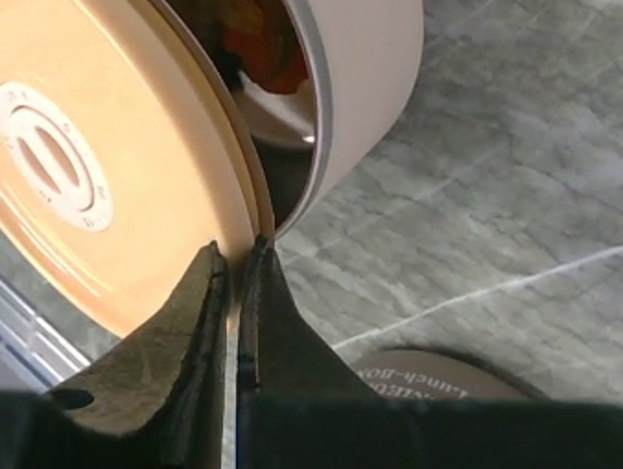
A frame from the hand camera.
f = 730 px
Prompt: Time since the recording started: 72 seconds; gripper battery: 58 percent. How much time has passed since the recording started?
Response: 72 seconds

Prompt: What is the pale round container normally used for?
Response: It is normally used for holding and carrying food.

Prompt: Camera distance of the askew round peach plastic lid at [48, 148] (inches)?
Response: 6.5

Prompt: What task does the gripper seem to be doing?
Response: Handling the container's lid

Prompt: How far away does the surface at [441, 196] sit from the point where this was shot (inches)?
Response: 9.4

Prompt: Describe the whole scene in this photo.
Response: A gripper with two dark, pointed fingers is at the edge of a peach-coloured round lid with a dial in its middle. Next to the lid is a pale round container with something red and orange inside, on a grey marbled surface with light lines. A brownish round object with pale lettering is partly visible at the bottom, and something clear or pale is at the left edge.

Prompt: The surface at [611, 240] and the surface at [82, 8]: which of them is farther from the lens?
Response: surface at [611, 240]

